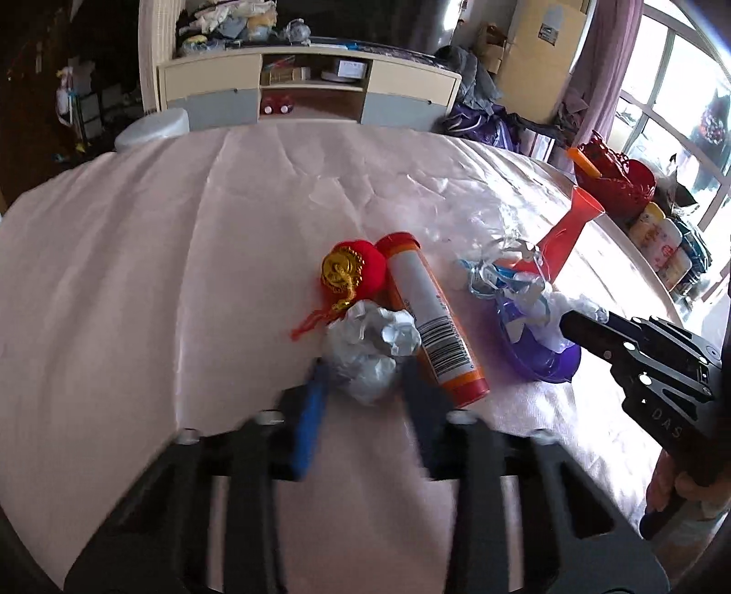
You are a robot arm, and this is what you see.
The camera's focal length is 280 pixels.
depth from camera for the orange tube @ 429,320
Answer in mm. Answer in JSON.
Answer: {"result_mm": 128}
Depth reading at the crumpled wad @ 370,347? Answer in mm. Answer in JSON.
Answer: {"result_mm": 111}
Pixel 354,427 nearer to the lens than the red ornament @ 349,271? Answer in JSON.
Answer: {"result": true}
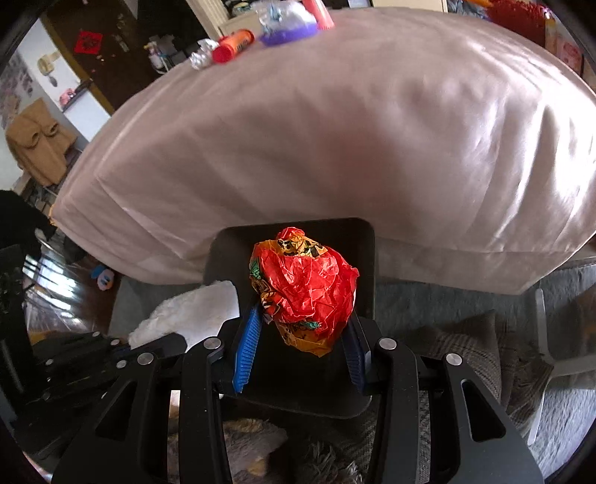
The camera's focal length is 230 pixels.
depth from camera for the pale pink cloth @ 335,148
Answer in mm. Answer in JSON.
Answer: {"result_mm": 134}
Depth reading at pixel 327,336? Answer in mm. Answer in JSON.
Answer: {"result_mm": 97}
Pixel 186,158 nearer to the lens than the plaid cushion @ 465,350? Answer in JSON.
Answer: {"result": true}
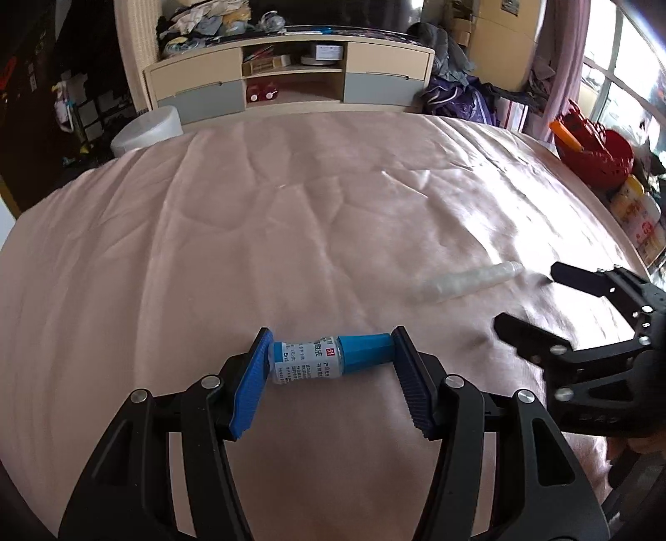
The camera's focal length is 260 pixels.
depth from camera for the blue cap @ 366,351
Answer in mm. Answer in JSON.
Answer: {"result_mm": 107}
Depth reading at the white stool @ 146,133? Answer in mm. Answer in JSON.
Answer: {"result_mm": 647}
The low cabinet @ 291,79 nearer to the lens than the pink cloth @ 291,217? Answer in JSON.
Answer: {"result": false}
